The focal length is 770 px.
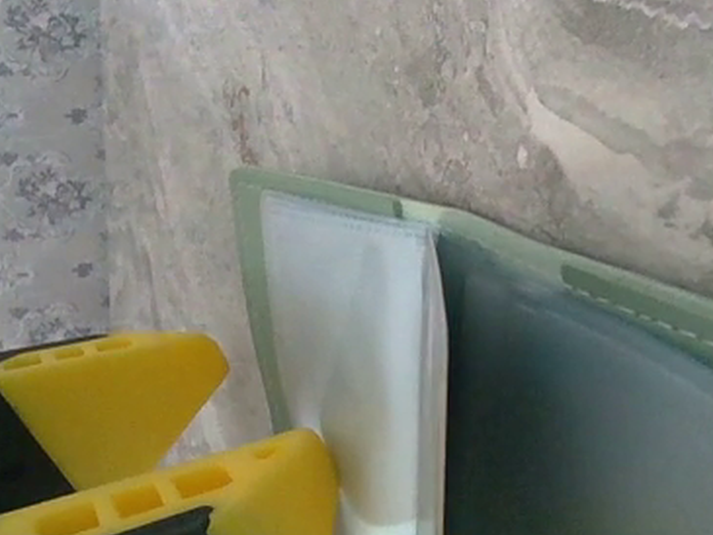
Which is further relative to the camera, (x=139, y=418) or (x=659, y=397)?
(x=139, y=418)

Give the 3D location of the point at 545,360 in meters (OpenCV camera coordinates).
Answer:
(0.024, 0.012, 0.093)

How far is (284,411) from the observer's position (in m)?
0.18

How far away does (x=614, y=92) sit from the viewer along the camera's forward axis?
0.283 feet

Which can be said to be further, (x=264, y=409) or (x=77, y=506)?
(x=264, y=409)

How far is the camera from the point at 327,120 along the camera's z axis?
16.7 centimetres

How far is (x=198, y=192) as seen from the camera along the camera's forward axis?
0.929ft

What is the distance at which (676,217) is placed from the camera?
7.9 centimetres

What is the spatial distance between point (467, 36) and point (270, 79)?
0.312 ft

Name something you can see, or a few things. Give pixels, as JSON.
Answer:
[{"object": "pale-edged sheet", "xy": [434, 412]}]

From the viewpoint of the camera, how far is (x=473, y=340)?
0.11 metres

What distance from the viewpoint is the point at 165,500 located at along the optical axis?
135 millimetres

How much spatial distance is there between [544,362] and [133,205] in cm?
36.7

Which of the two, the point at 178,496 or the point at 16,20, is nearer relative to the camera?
the point at 178,496

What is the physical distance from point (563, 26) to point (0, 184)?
54.8cm

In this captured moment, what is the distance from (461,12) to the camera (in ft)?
0.38

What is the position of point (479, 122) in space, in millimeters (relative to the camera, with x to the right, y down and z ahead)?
(18, -21, 112)

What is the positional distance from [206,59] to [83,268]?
389 millimetres
